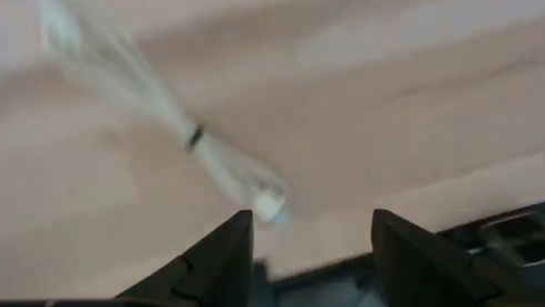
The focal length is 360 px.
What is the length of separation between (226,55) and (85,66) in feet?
0.26

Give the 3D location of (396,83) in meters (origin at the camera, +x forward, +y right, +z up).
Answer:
(0.221, 0.076, 0.043)

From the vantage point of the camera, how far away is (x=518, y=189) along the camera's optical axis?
0.848 feet

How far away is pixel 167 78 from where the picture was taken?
0.21 meters

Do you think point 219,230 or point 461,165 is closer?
point 219,230

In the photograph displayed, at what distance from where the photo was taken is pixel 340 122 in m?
0.23

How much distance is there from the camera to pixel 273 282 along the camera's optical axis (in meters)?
0.27

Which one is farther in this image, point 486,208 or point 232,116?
point 486,208

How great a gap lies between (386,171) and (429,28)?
0.09 metres

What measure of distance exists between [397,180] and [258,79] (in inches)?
4.62

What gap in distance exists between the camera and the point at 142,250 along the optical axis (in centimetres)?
24.9

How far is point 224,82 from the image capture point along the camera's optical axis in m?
0.21

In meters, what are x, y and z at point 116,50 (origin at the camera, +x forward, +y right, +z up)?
(0.201, -0.086, 0.057)

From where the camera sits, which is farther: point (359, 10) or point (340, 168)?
point (340, 168)

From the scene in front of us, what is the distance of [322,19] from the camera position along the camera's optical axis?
20.4 centimetres

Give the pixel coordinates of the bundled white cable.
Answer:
(216,160)

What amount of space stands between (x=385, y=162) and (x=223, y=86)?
0.12m

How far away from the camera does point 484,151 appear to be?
0.24m
